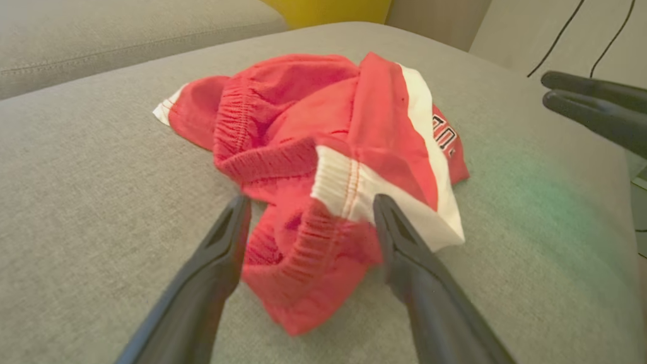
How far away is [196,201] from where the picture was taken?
6.62 inches

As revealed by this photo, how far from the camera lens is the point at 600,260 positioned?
0.22 meters

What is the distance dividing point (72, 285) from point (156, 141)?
10.3 centimetres

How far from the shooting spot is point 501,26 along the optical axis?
37.16 inches

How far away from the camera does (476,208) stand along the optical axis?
0.716 feet

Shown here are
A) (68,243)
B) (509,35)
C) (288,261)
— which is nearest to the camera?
(288,261)

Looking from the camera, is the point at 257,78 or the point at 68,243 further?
the point at 257,78

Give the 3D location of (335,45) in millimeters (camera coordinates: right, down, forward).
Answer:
(15, -181, 407)

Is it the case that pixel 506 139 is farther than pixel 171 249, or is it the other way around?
pixel 506 139

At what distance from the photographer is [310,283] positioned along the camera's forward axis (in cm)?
11.0

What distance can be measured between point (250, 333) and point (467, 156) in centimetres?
21.8

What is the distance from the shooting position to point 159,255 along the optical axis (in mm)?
142

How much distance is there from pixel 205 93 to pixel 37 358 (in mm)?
156

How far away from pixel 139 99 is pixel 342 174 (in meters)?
0.21

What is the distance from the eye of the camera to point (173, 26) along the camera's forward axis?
472 mm

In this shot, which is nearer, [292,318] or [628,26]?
[292,318]

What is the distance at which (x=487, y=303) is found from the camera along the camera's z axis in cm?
16.8

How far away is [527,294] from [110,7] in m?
0.62

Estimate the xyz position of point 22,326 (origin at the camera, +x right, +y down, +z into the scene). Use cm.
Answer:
(-11.8, 5.7, 11.0)

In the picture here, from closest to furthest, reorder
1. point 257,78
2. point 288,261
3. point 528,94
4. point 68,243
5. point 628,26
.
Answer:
point 288,261
point 68,243
point 257,78
point 528,94
point 628,26

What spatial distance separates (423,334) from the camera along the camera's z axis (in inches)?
2.69

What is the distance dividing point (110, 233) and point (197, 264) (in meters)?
0.10

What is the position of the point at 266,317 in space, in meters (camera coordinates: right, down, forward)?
(-0.025, 0.059, 0.133)
